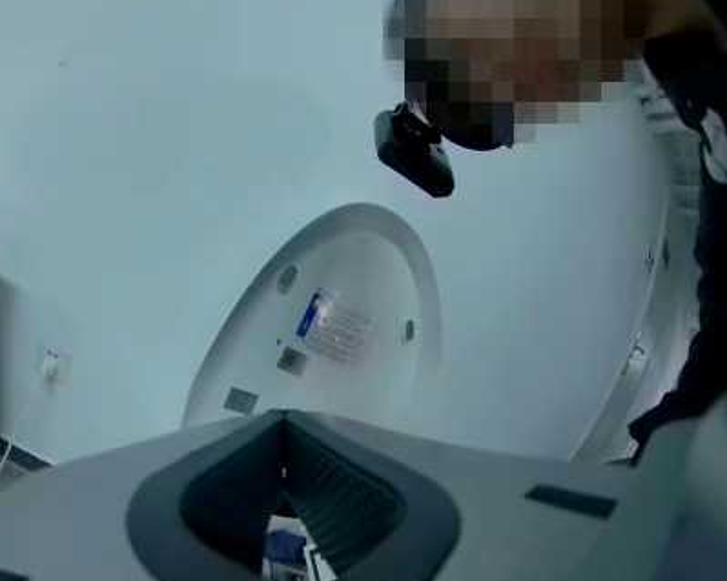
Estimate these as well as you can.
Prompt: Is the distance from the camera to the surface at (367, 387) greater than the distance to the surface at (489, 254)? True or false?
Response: false

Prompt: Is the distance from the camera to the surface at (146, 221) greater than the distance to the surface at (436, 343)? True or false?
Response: false

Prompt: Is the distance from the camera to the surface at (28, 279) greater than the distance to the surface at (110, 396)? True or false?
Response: false

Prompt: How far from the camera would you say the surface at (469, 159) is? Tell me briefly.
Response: It's about 59.0 cm away.

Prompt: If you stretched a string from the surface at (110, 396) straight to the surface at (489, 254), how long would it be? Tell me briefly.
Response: It comes to 90.7 cm.

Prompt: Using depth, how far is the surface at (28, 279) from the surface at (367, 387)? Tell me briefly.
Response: 71.3 cm or so.

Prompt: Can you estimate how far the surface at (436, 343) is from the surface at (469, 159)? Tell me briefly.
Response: Looks like 40.1 cm.

